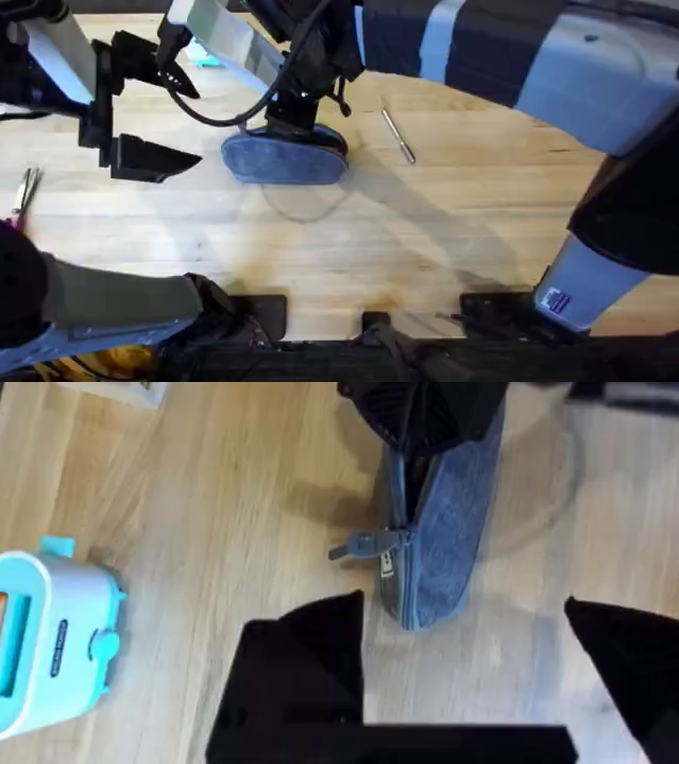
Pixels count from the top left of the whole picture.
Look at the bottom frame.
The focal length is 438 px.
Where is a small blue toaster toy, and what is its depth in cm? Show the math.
Location: (44, 640)
Edges: (55, 537), (55, 723)
Size in the image = 723 − 537 = 186 px
Physical size ≈ 14.6 cm
Distance = focal length × physical size / size in the image = 438 × 14.6 / 186 = 34.4 cm
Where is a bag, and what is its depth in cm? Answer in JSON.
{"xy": [448, 531], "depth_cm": 31.3}
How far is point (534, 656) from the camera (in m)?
0.36
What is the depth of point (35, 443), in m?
0.44
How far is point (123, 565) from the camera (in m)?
0.41
